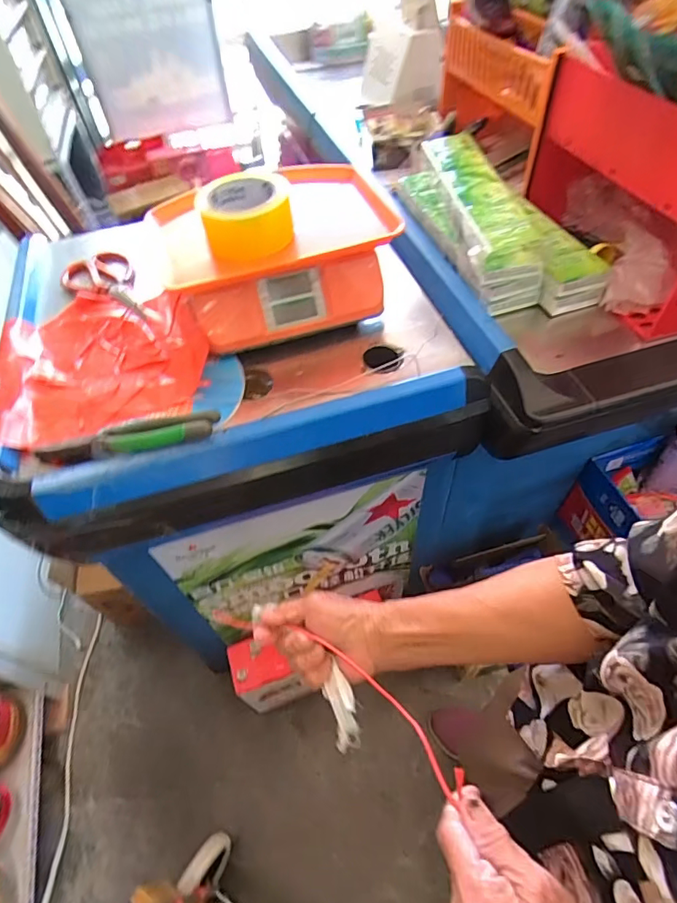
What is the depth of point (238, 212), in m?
0.575
